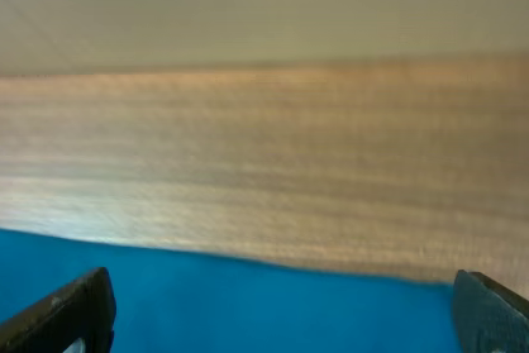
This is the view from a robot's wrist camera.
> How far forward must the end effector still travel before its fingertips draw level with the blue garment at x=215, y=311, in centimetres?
About 11.2 centimetres along the axis.
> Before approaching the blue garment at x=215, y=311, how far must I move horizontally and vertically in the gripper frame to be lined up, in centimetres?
The gripper should go 4.8 centimetres to the left and 13.0 centimetres down.
